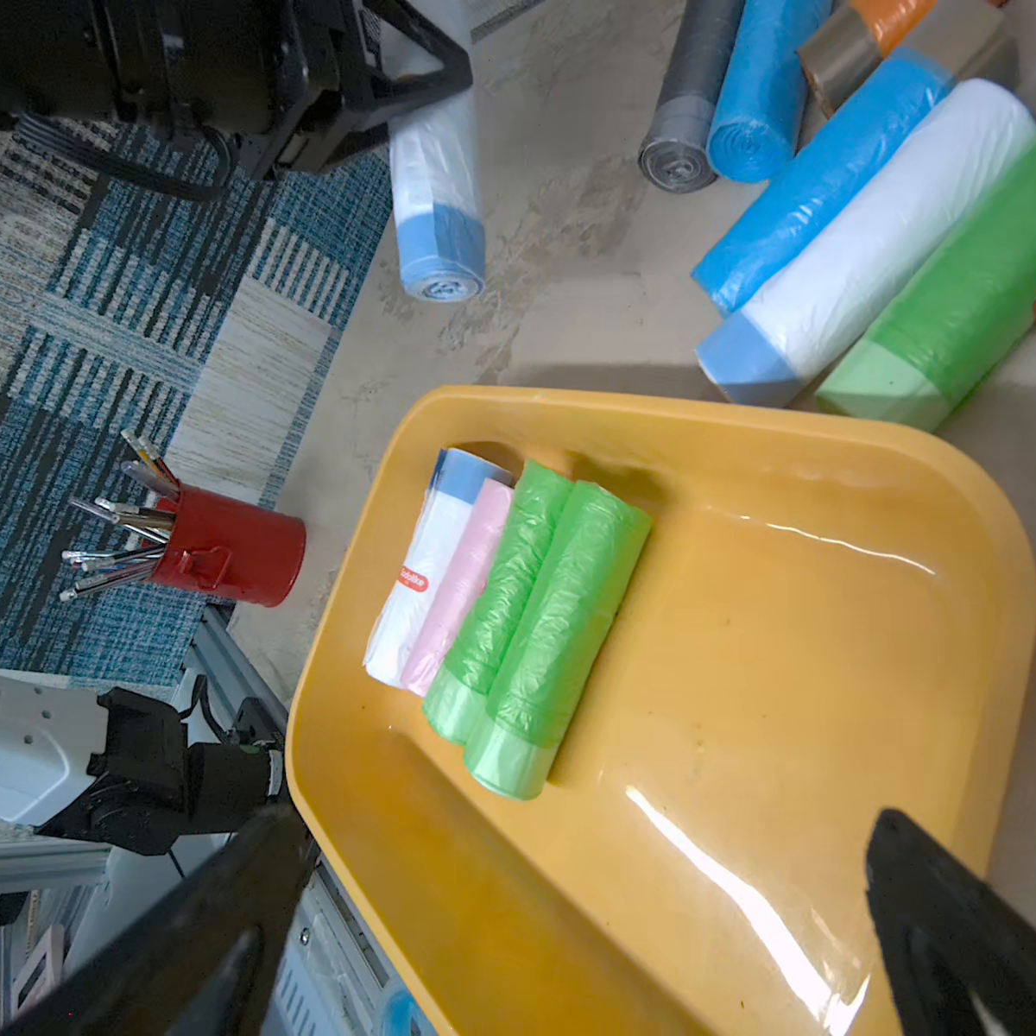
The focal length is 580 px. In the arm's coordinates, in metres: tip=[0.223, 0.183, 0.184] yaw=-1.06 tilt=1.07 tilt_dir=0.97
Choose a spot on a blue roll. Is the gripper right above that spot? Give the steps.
Blue roll: pixel (819, 181)
Spot straight below the gripper: (875, 826)
Error right in the image ≈ 0.035 m (as if seen from straight overhead; perspective puts the point's pixel left of the landing spot)
Error up in the image ≈ 0.251 m
Image right, in the arm's axes = (cos(yaw), sin(yaw)) = (cos(-1.06), sin(-1.06)) = (0.489, -0.872)
Image up, in the arm's axes = (-sin(yaw), cos(yaw)) = (0.872, 0.489)
Move = error right × image right + error up × image up = 0.035 × (0.489, -0.872) + 0.251 × (0.872, 0.489) = (0.236, 0.092) m
New position = tip + move = (0.223, 0.183) + (0.236, 0.092) = (0.459, 0.275) m
Length of the move = √(0.236² + 0.092²) = 0.253 m
Lined up (within 0.02 m)? 0.253 ≥ 0.02, so no
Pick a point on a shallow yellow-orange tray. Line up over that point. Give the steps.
Shallow yellow-orange tray: pixel (813, 666)
Spot straight below the gripper: (875, 826)
Error right in the image ≈ -0.013 m
Error up in the image ≈ 0.056 m
Image right, in the arm's axes = (cos(yaw), sin(yaw)) = (cos(-1.06), sin(-1.06)) = (0.489, -0.872)
Image up, in the arm's axes = (-sin(yaw), cos(yaw)) = (0.872, 0.489)
Move = error right × image right + error up × image up = -0.013 × (0.489, -0.872) + 0.056 × (0.872, 0.489) = (0.042, 0.039) m
New position = tip + move = (0.223, 0.183) + (0.042, 0.039) = (0.265, 0.222) m
Length of the move = √(0.042² + 0.039²) = 0.057 m
Lined up before the move (within 0.02 m)? 0.057 ≥ 0.02, so no
